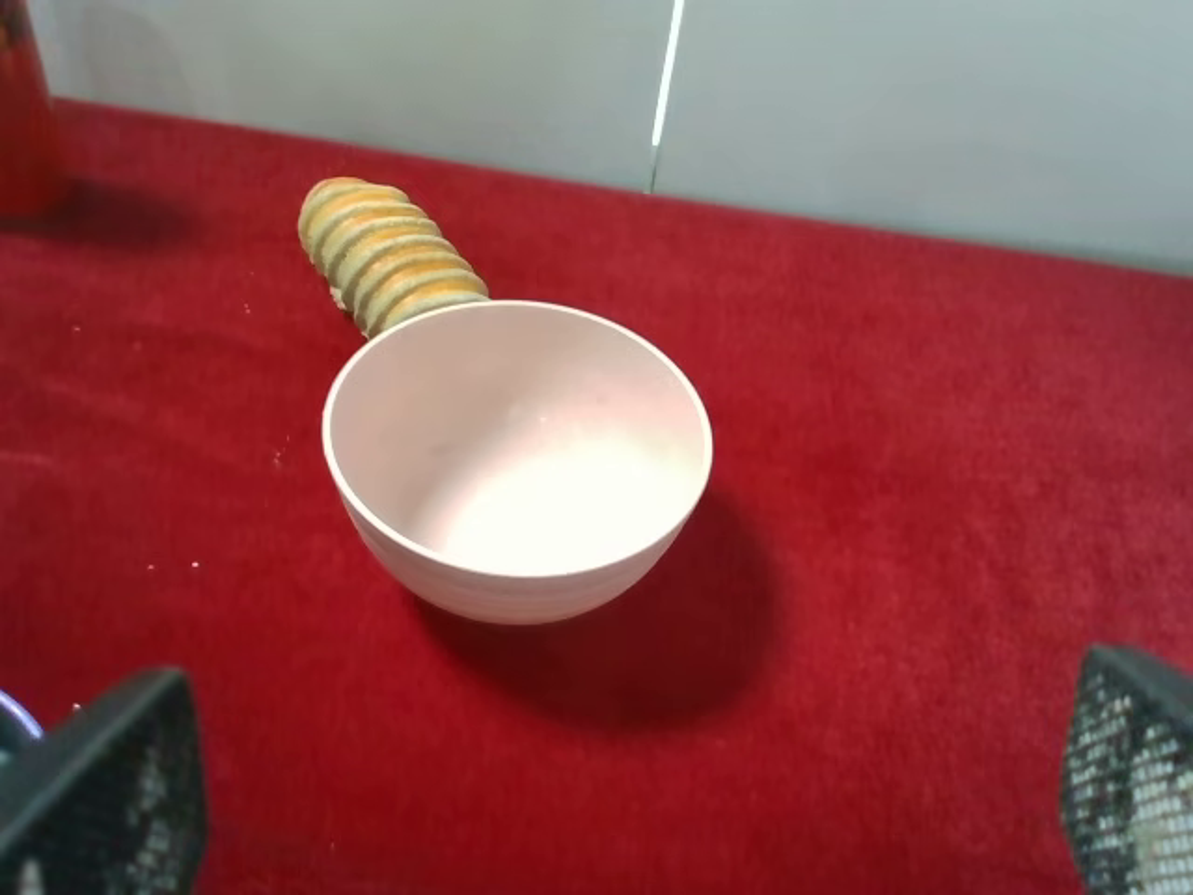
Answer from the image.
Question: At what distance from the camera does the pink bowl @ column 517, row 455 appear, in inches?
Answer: Around 19.6 in

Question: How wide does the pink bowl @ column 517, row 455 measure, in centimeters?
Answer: Around 14.3 cm

